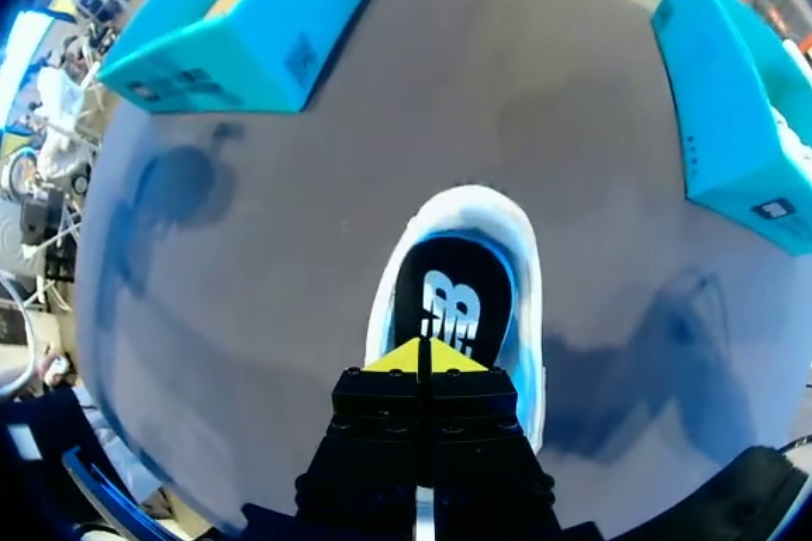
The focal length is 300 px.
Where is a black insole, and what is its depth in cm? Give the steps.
Position in the image: (452, 289)
Edges: (395, 284), (511, 310)
Size in the image = √((511 − 395)² + (310 − 284)²) = 119 px
Physical size ≈ 5.7 cm
Depth = focal length × physical size / size in the image = 300 × 5.7 / 119 = 14.4 cm
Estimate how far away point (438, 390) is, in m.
0.074
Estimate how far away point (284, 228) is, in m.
0.245
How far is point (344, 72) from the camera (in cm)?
26.9
